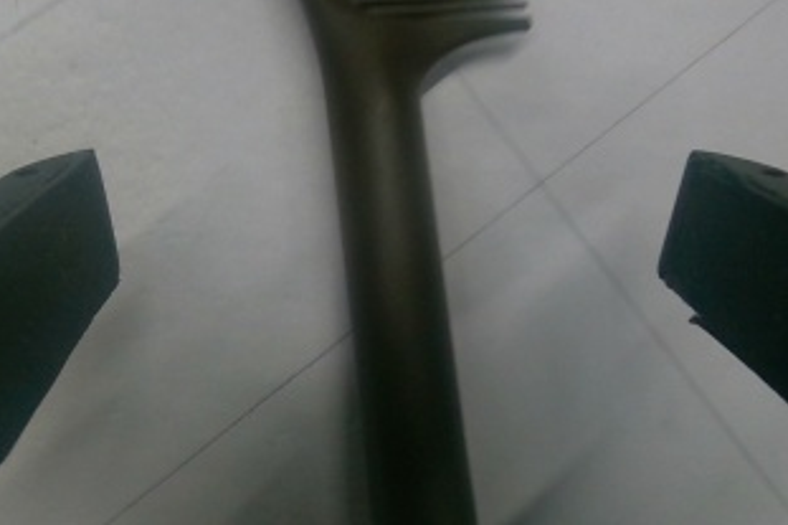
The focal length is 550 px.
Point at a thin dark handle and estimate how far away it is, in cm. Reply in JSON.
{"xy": [416, 455], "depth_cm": 10.2}
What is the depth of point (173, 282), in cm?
11.4
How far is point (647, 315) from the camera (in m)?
0.119
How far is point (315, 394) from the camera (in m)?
0.114
